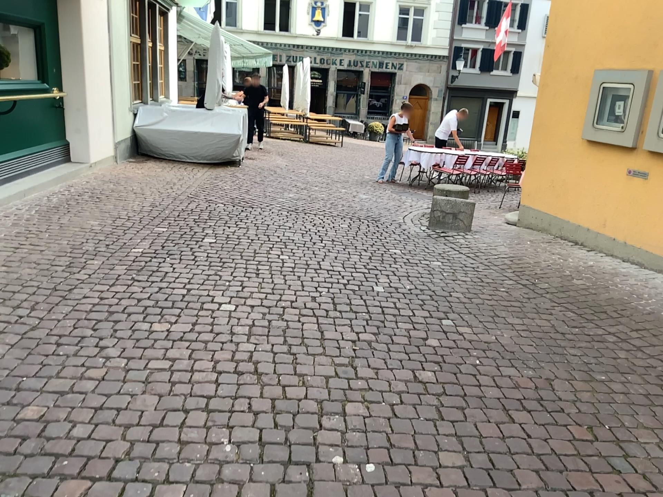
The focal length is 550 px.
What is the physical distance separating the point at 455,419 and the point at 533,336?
1262 millimetres

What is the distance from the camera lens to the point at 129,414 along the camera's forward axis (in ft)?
7.52

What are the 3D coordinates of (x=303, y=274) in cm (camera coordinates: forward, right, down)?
(430, -18, 20)

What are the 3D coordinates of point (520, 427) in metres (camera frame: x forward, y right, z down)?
(2.42, 0.86, 0.78)

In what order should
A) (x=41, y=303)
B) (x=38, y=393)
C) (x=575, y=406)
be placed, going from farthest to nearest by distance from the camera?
1. (x=41, y=303)
2. (x=575, y=406)
3. (x=38, y=393)

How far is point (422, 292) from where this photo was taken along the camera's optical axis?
4.12 metres

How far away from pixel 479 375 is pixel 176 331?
1.66 m

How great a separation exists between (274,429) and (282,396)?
0.27m

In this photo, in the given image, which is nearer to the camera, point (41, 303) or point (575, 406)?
point (575, 406)

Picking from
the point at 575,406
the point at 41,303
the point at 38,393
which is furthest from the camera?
the point at 41,303

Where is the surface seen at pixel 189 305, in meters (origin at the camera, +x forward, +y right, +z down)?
(3.46, -0.86, 0.36)

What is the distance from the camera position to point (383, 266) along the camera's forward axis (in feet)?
15.5

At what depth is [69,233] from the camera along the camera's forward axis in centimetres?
483

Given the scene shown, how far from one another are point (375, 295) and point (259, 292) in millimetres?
839

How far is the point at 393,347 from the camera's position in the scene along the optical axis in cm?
313

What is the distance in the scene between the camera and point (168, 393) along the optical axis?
2457mm

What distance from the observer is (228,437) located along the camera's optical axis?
2.18 m

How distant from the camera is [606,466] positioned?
221 cm

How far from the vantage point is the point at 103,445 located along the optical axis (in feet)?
6.86

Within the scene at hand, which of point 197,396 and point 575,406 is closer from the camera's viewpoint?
point 197,396

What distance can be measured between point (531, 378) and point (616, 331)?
3.95ft

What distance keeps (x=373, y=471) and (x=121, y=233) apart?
367cm
